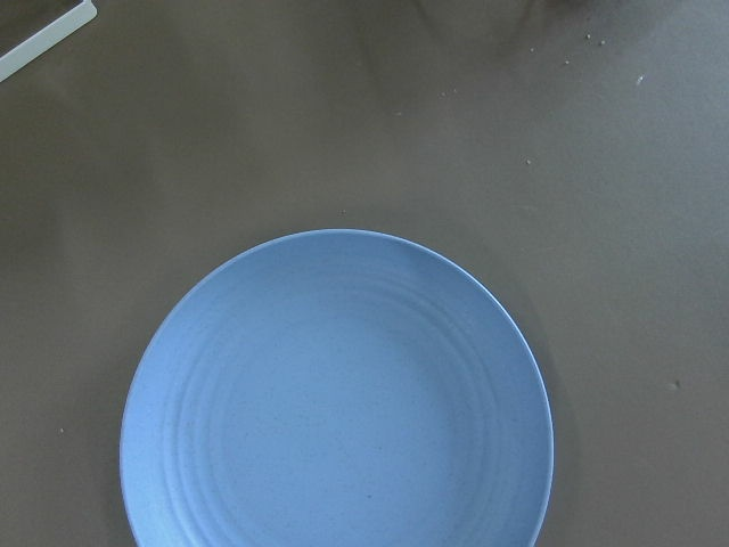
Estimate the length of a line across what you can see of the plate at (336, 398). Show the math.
Actual size ~ 22.3 cm
Edge pixels: (130, 388), (545, 388)
Size in pixels = 545 - 130 = 415 px
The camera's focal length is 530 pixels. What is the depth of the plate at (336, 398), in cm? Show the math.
Distance from the camera = focal length * actual size / size in pixels = 530 * 22.3 / 415 = 28.5 cm
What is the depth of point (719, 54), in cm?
35.8
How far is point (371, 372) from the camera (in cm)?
30.8
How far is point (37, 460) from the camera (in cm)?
29.3
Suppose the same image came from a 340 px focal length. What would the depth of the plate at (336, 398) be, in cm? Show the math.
Distance from the camera = focal length * actual size / size in pixels = 340 * 22.3 / 415 = 18.3 cm
